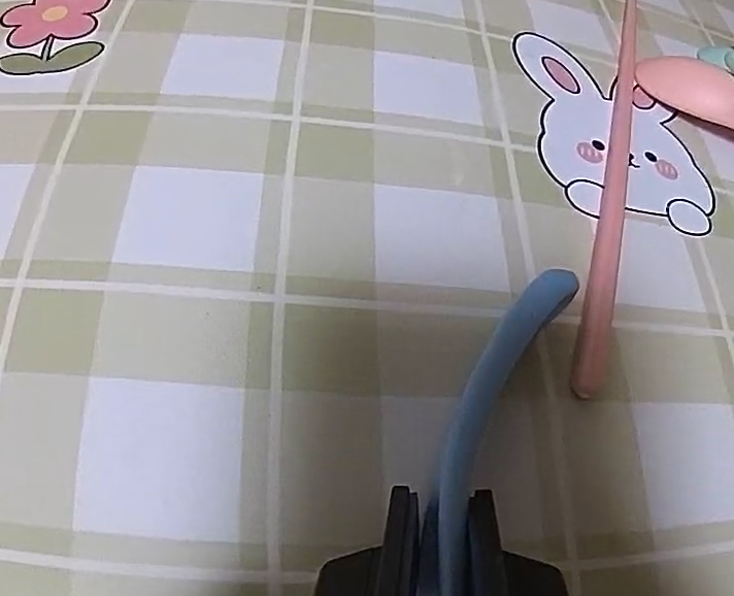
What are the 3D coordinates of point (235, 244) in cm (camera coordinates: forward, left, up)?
(15.6, 3.3, 1.3)

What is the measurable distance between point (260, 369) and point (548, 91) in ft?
0.478

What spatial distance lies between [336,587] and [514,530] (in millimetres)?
56

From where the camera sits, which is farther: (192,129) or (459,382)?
(192,129)

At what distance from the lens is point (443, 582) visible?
4.09 inches

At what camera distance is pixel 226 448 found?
5.09 inches

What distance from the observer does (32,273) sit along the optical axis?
14.2 cm

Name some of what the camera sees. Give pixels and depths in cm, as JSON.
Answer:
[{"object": "blue spoon", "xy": [479, 398], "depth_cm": 13.5}]

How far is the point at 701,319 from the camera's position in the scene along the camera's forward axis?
17.2cm

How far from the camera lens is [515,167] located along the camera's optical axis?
188 millimetres

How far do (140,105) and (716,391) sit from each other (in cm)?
18.7

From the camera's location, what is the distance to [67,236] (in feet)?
0.489

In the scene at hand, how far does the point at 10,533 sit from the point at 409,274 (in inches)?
4.44

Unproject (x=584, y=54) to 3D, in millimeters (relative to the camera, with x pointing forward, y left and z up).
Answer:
(232, -85, 100)

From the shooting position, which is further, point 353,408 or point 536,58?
point 536,58

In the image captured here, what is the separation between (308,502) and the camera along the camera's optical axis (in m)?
0.126

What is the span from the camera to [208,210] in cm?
16.0

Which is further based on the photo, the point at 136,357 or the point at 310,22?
the point at 310,22
